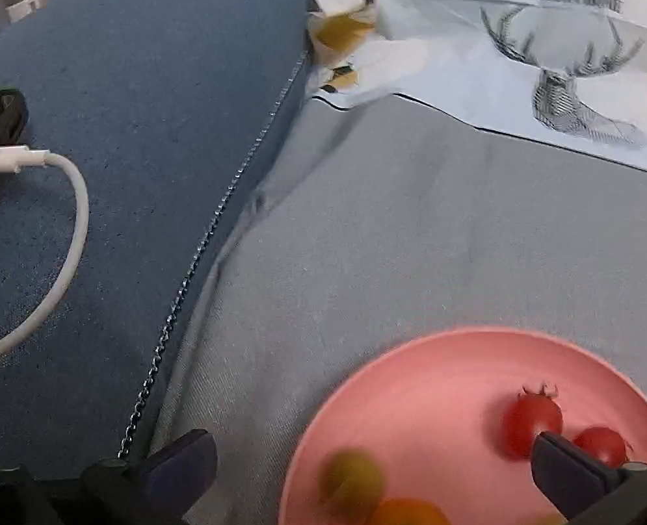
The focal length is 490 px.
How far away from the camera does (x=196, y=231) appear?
0.26 metres

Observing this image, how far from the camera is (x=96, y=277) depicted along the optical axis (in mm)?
175

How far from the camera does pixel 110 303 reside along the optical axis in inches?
7.27

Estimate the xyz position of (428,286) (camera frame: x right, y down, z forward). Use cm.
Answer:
(6.3, 1.4, 28.9)

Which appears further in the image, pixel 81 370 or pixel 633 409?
pixel 633 409

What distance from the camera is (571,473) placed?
3.95 inches

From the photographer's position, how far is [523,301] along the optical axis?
281mm

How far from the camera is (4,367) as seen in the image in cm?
12.7

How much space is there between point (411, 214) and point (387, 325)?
0.310ft

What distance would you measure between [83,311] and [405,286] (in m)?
0.18

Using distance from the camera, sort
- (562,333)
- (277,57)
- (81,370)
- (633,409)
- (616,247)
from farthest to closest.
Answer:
(277,57), (616,247), (562,333), (633,409), (81,370)

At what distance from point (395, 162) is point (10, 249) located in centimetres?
28.1

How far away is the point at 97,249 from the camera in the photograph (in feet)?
0.58

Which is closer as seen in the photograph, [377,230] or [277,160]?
[377,230]

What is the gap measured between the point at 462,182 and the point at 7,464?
1.095 feet

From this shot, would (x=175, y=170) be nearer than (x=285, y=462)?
No

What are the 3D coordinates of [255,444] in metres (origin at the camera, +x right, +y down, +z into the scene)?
(-0.032, 0.082, 0.208)

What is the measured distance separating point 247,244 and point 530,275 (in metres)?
0.18

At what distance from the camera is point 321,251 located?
0.964 feet

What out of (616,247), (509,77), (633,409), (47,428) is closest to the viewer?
(47,428)

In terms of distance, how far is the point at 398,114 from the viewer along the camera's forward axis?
1.308 feet

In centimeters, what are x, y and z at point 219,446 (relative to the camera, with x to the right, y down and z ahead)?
(-4.8, 8.1, 20.3)

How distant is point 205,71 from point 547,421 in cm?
26.4
